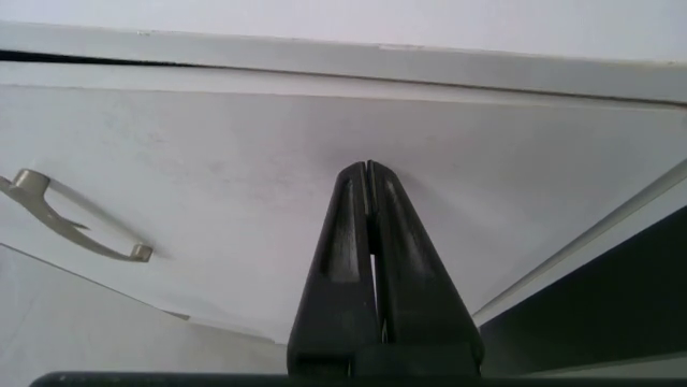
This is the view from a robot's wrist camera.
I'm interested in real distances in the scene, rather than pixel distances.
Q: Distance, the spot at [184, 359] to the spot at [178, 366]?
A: Approximately 2.0 centimetres.
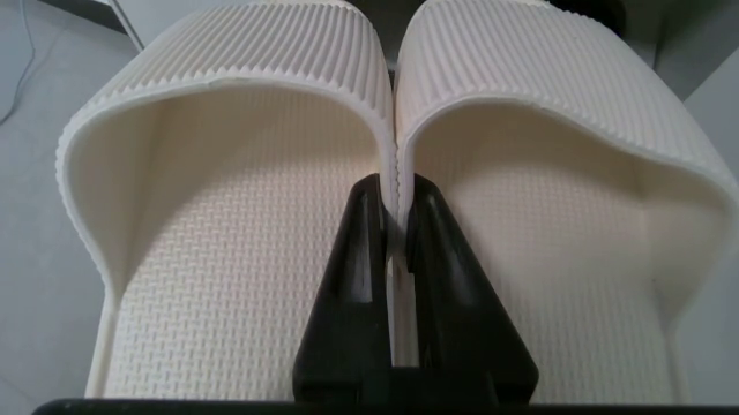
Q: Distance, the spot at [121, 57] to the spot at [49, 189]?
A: Approximately 45.0 centimetres.
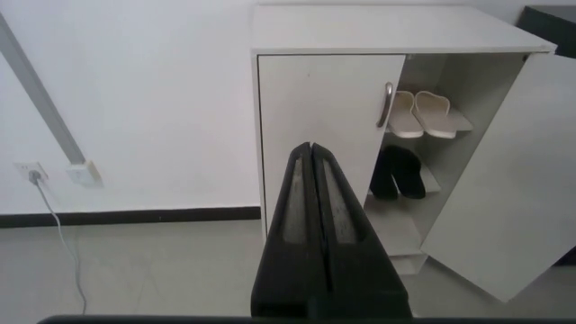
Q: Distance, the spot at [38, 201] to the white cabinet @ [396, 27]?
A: Approximately 141.7 centimetres.
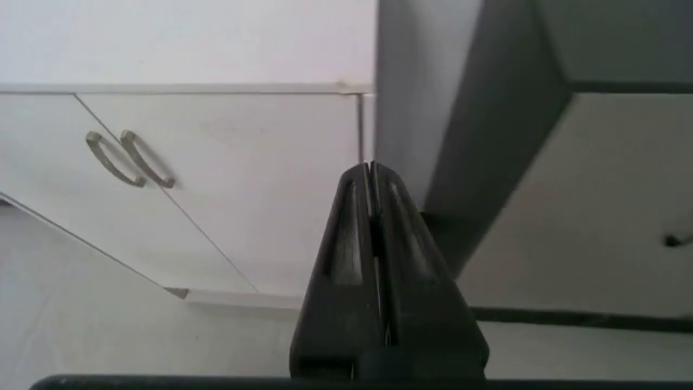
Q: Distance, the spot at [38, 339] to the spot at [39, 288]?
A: Approximately 20.0 centimetres.
